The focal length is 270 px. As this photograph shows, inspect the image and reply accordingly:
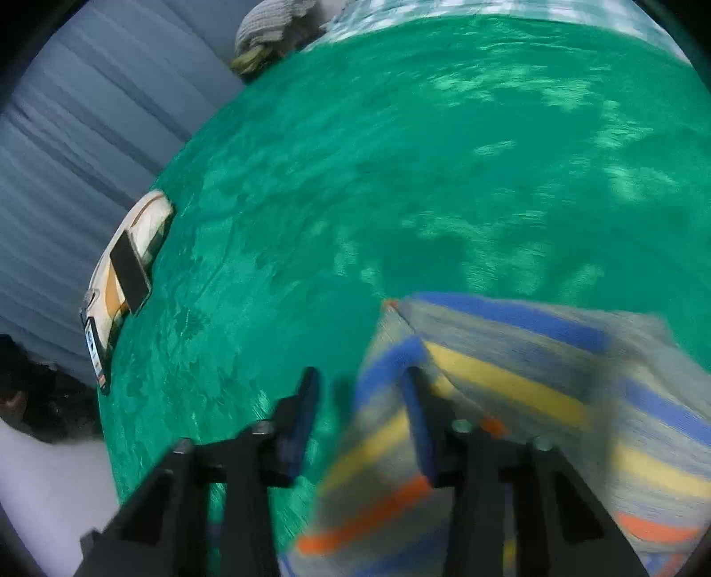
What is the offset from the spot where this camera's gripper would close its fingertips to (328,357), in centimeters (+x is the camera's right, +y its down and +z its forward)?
(-1.7, -0.9, 0.3)

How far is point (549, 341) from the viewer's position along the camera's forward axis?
0.276ft

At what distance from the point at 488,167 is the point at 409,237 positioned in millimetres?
66

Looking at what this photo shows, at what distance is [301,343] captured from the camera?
14.3 cm

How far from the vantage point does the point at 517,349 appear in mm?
90

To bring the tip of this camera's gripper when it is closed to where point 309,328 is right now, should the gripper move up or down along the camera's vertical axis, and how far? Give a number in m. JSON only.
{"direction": "up", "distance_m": 0.023}

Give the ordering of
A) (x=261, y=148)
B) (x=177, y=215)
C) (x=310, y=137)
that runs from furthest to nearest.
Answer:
(x=177, y=215)
(x=261, y=148)
(x=310, y=137)

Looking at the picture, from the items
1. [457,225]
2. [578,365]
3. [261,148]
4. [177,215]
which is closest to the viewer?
[578,365]

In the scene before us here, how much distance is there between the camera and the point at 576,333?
3.10 inches

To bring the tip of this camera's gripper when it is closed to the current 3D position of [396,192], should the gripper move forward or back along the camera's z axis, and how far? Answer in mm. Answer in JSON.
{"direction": "forward", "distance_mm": 23}

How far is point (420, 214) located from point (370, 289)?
4.9 cm

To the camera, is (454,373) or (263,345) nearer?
(454,373)

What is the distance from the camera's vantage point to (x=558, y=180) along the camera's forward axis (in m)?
0.106

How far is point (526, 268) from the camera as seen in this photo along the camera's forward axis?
102mm

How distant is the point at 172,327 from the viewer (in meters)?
0.220

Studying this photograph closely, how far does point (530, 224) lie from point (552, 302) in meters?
0.040

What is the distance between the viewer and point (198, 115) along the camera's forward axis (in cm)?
107.5

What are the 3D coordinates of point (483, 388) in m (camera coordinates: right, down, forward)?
(0.046, 0.032, 0.091)

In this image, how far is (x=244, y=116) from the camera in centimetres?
42.8

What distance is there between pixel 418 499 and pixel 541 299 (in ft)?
0.307

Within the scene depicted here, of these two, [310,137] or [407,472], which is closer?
[407,472]

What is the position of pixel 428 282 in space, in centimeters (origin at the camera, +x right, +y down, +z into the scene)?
(3.1, -0.9, 12.2)

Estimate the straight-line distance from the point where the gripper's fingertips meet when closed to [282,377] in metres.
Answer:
0.045

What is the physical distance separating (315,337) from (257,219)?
5.09 inches

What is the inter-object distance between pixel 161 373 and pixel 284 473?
221 millimetres

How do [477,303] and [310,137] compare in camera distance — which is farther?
[310,137]

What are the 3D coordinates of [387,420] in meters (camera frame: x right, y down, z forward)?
(0.011, 0.048, 0.103)
